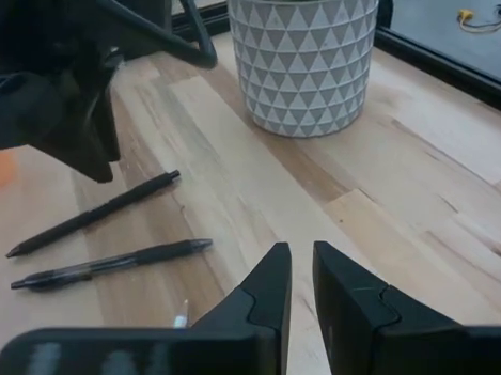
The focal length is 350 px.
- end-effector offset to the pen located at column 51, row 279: 16.4 cm left, 8.7 cm down and 11.0 cm forward.
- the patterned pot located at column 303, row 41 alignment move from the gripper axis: 1.7 cm right and 7.2 cm up.
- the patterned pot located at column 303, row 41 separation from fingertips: 21.3 cm.
